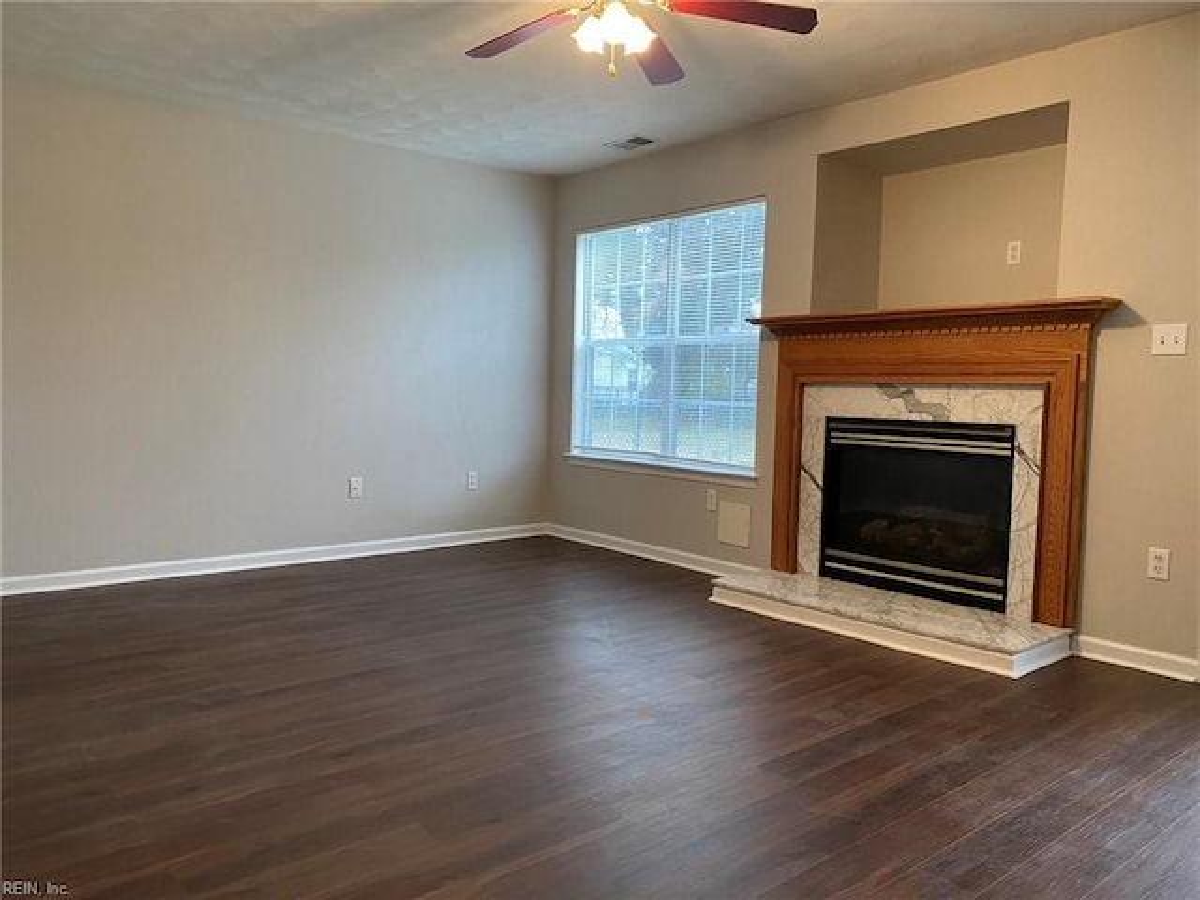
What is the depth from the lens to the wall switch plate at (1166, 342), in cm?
340.6
